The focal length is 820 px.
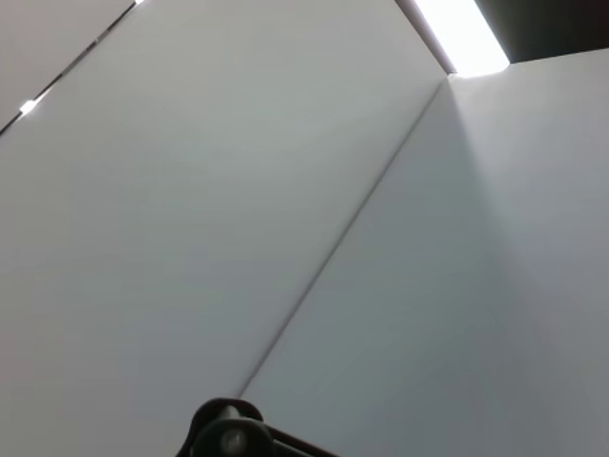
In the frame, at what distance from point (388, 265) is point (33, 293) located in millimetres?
371

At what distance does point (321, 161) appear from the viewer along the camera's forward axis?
0.991 meters

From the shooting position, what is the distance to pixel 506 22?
3.239m

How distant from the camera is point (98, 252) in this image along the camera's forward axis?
0.808m

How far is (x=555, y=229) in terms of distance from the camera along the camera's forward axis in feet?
2.619

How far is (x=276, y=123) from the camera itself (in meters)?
0.954

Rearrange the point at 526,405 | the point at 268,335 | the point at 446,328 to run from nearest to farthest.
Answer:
the point at 526,405
the point at 446,328
the point at 268,335

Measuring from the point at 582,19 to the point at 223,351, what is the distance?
2671mm

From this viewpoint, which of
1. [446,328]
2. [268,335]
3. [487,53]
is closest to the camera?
[446,328]

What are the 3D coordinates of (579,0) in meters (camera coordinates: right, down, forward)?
(1.025, -0.849, 3.089)

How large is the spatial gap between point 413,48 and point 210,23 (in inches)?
12.48

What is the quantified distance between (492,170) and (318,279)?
23.3 cm

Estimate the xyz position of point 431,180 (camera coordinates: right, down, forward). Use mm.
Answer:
(151, -57, 975)

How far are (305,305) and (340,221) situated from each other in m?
0.124

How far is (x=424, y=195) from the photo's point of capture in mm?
960

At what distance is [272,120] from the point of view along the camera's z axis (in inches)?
37.40

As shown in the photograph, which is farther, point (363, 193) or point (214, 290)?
point (363, 193)

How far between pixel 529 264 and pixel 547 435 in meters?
0.192

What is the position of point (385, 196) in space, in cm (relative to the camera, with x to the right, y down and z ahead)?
(9.9, -3.9, 100.6)

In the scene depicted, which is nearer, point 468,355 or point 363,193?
point 468,355

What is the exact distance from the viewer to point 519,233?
823 mm

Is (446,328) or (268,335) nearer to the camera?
(446,328)

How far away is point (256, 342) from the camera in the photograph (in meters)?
0.915
